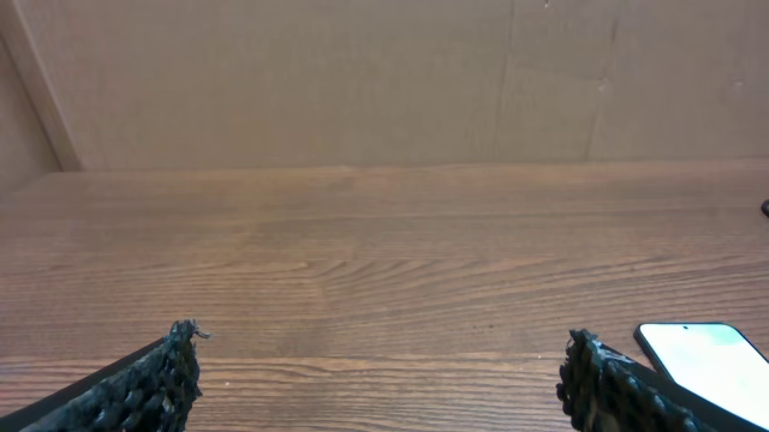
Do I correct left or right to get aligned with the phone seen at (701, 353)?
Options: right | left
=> right
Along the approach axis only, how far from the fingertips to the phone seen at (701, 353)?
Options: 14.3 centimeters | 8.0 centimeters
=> 14.3 centimeters
